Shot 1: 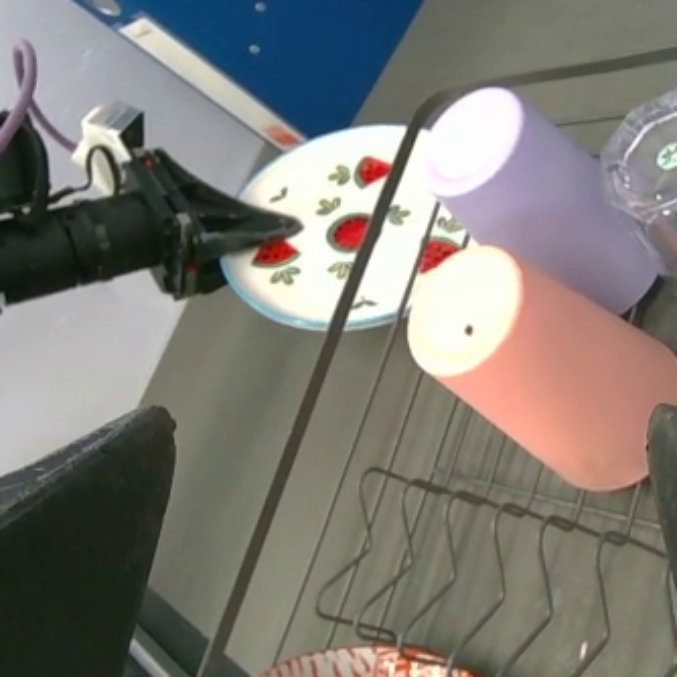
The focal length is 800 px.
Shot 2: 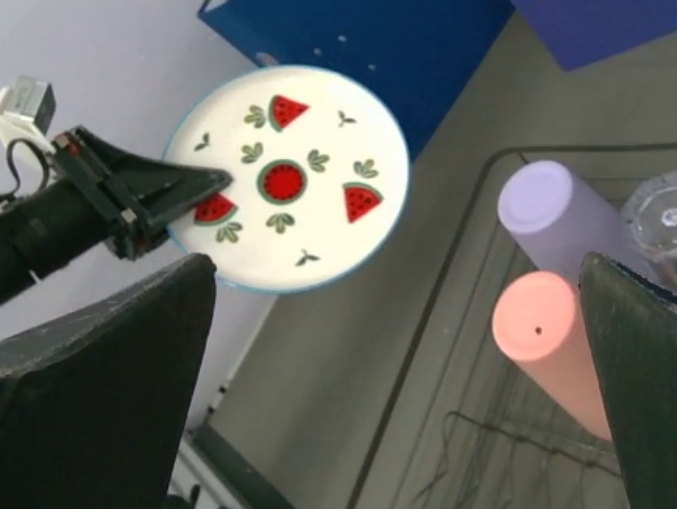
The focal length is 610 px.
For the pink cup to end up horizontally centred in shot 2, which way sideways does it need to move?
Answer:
left
